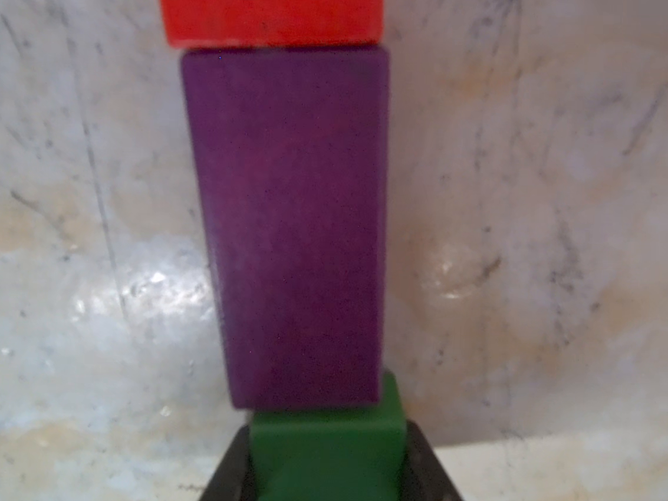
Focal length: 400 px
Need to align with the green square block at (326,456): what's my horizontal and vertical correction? Jog 0.000 m right and 0.014 m up.
